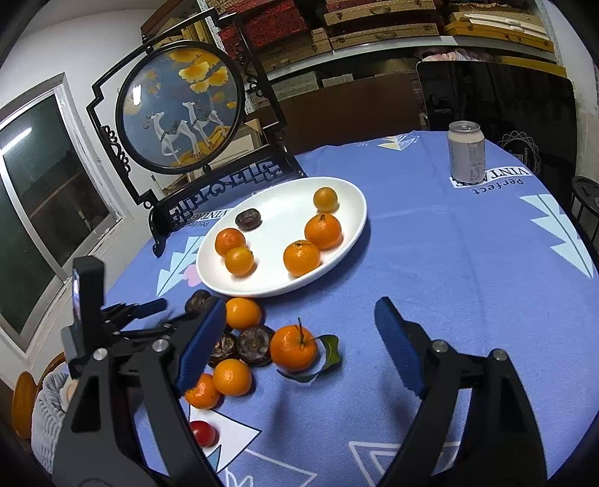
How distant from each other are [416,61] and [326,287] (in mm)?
1194

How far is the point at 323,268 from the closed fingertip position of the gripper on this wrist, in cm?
9.3

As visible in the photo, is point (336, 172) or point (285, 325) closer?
point (285, 325)

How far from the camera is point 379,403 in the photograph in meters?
0.135

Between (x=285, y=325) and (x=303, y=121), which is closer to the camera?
(x=285, y=325)

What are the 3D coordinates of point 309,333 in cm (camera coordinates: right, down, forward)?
(0.8, 8.0, 18.1)

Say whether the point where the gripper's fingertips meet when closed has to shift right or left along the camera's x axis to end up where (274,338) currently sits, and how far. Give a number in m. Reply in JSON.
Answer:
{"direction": "left", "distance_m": 0.023}

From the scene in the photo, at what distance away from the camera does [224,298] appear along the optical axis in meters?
0.287

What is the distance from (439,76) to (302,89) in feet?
2.235

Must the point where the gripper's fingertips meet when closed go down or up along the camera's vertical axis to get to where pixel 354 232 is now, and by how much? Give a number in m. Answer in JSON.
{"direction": "up", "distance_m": 0.042}

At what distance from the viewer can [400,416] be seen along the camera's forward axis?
119 mm

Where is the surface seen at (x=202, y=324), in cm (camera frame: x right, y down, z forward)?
(-4.1, 3.7, 8.6)

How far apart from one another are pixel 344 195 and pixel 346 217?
4.1cm

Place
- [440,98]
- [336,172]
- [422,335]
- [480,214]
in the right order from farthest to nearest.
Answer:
[440,98] → [336,172] → [480,214] → [422,335]

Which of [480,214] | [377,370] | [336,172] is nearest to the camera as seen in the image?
[377,370]

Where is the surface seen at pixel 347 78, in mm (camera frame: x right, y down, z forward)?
(236, -780, 910)

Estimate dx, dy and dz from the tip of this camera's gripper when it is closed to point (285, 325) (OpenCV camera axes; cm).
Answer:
(-1.6, 5.4, 9.6)

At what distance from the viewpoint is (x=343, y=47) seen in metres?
0.777

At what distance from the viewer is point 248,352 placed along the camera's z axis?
0.191m

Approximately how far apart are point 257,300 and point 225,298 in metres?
0.052

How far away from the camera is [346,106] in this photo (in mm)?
968

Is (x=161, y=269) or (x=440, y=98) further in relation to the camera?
(x=440, y=98)

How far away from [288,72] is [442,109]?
752 millimetres

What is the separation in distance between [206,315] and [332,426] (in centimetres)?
13.5

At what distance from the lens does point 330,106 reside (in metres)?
0.995

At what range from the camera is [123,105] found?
33.5cm

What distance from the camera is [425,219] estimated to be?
0.269m
